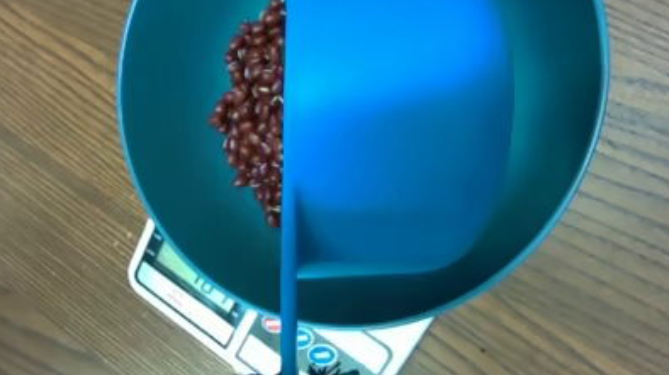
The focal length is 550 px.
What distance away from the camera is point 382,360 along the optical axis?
26.2 cm

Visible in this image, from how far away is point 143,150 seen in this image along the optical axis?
0.211m

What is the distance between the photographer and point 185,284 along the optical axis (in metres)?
0.296

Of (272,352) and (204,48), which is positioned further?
(272,352)

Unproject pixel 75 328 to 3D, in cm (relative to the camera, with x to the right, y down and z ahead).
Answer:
(-16.2, 8.8, 33.2)

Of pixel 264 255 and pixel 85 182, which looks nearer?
pixel 264 255

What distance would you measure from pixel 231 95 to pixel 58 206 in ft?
0.535

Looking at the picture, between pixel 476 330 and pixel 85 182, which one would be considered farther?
pixel 85 182

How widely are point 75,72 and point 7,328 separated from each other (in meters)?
0.173

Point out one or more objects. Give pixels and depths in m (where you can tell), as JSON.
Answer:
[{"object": "bowl", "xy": [167, 89], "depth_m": 0.226}, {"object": "scoop", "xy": [396, 104]}]

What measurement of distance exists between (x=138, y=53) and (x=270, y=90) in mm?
57

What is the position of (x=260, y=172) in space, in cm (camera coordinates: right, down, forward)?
(-3.2, -0.6, 23.8)

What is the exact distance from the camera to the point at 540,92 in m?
0.200

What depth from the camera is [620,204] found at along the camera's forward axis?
256 millimetres

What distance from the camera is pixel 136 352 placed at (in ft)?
1.053

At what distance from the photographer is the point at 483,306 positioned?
0.887 feet

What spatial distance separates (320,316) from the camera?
18.8 centimetres

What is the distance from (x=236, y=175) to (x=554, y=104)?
0.430ft
